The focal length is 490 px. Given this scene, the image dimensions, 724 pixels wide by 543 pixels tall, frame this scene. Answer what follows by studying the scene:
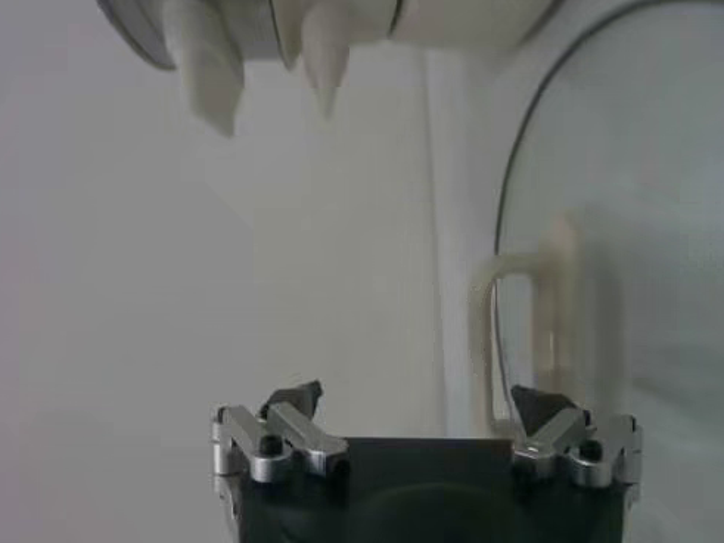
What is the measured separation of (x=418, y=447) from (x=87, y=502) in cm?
55.0

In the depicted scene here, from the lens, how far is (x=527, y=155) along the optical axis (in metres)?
0.293

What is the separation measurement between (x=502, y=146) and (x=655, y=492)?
0.765 feet

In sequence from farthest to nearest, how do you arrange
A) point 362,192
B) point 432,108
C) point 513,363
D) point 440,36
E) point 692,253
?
point 362,192, point 432,108, point 513,363, point 440,36, point 692,253

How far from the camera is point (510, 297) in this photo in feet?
1.118

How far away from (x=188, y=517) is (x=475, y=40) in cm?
57.5

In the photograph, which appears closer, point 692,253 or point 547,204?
point 692,253

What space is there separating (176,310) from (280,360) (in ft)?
0.417

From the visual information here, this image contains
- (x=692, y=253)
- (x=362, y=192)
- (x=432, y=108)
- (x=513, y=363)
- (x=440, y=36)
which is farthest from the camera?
(x=362, y=192)

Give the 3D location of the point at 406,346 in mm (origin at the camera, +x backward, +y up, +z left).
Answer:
(-571, -88, -53)

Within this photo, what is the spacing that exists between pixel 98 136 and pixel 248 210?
0.171m

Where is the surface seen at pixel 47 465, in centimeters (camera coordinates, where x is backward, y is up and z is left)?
(-55.5, -21.3, 34.4)

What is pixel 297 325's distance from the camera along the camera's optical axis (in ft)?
1.839

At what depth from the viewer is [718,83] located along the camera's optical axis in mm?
147

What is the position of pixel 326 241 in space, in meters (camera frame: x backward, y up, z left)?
(-0.556, 0.034, 0.039)

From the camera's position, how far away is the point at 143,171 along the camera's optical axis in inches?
21.14

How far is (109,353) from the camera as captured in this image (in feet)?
1.802

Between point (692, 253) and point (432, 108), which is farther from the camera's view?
point (432, 108)

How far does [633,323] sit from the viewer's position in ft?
0.657

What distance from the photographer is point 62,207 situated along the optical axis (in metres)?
0.534

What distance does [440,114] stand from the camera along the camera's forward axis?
1.601 ft

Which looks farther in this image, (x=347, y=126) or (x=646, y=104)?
(x=347, y=126)

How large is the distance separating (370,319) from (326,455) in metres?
0.418
